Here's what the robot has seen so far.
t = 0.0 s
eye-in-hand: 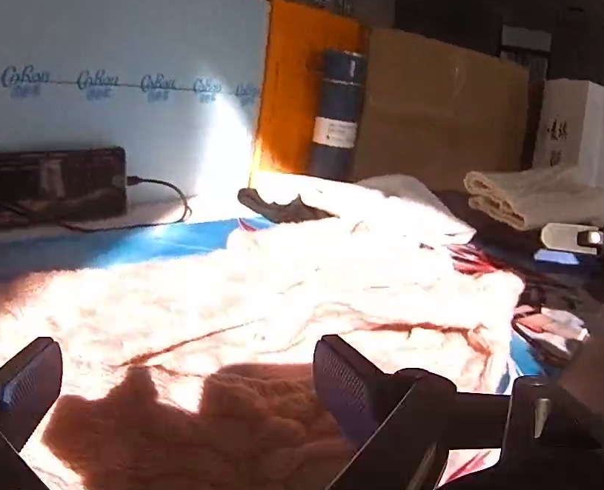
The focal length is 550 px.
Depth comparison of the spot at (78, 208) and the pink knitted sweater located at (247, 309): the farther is the spot at (78, 208).
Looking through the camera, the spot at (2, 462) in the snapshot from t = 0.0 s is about 6.5 centimeters away.
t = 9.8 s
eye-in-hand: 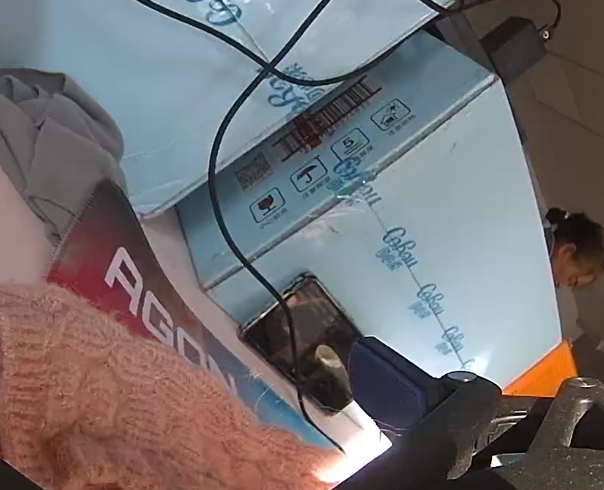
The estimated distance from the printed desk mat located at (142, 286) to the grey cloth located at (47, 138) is 9.3 centimeters.
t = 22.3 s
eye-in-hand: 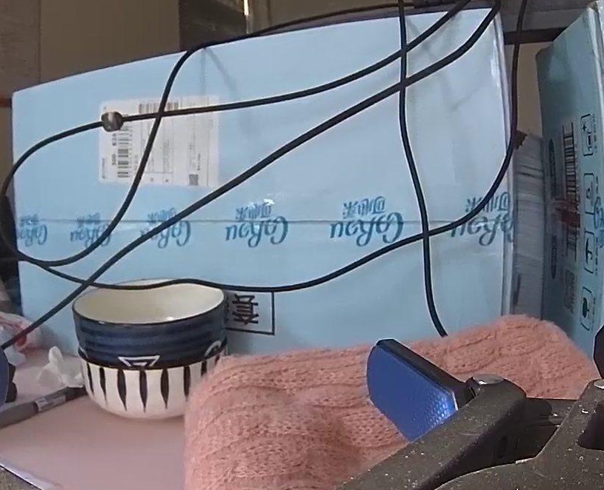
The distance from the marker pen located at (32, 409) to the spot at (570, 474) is 38.0 centimeters.
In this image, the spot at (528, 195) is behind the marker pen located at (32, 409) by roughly 13.8 centimeters.
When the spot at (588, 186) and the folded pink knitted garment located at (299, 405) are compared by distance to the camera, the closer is the folded pink knitted garment located at (299, 405).
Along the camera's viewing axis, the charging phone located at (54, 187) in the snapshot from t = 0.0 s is 48.7 centimeters out.
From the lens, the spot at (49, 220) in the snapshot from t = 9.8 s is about 23.7 centimeters away.
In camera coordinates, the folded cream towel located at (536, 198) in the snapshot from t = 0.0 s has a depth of 67.8 centimeters.
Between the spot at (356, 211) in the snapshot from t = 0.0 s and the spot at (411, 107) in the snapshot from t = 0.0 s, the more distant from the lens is the spot at (411, 107) in the snapshot from t = 0.0 s.
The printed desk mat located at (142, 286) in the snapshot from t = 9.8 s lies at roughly 28.6 centimeters from the camera.
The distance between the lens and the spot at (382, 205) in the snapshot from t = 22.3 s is 37.1 centimeters.
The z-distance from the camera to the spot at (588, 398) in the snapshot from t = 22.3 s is 9.1 centimeters.
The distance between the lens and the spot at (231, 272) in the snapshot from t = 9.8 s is 40.2 centimeters.
